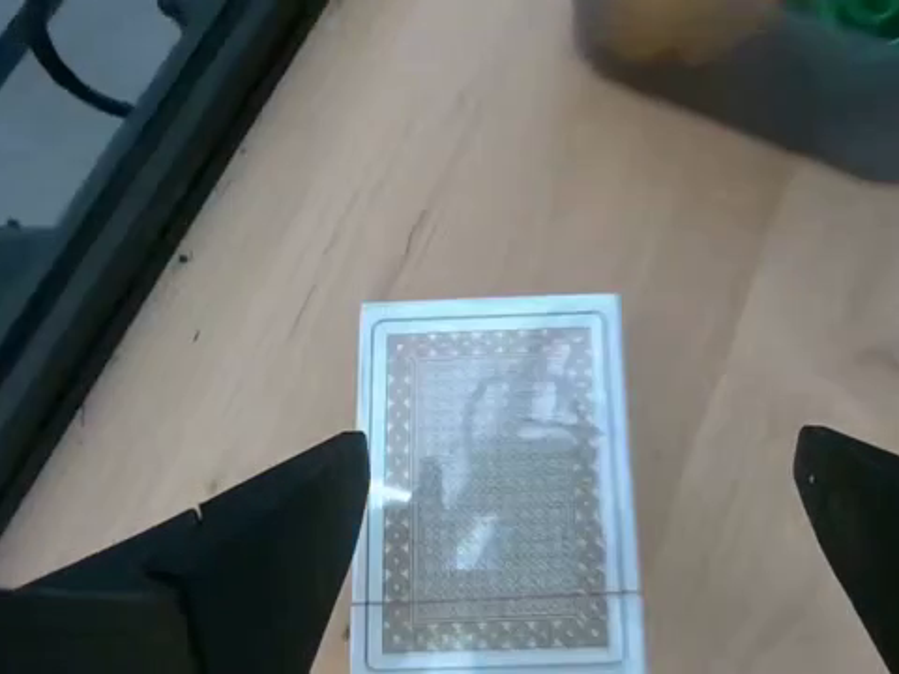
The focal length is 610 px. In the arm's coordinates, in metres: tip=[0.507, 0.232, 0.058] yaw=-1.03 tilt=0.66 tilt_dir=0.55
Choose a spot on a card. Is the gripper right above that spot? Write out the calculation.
Card: at (493, 476)
Going straight down, the gripper lands at: (567, 468)
Offset right in the image ~ -0.017 m
Offset up in the image ~ -0.001 m
Image right, in the arm's axes = (cos(yaw), sin(yaw)) = (cos(-1.03), sin(-1.03)) = (0.515, -0.857)
Image up, in the arm's axes = (-sin(yaw), cos(yaw)) = (0.857, 0.515)
Move = offset right * image right + offset up * image up = -0.017 * (0.515, -0.857) + (-0.001) * (0.857, 0.515) = (-0.010, 0.014) m
Target = tip + move = (0.507, 0.232) + (-0.010, 0.014) = (0.497, 0.246) m
Length of the move = sqrt((-0.010)**2 + 0.014**2) = 0.017 m
Lined up (within 0.02 m)? 0.017 < 0.02, so yes
